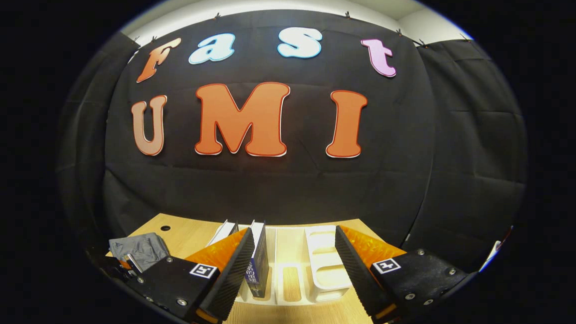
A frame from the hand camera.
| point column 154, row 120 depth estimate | 50.9 cm |
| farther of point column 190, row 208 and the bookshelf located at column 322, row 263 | point column 190, row 208 |
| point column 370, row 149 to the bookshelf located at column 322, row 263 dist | 51.0 cm |
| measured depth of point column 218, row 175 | 60.0 cm |
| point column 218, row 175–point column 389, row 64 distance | 95.8 cm |
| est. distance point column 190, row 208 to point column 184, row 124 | 44.6 cm |
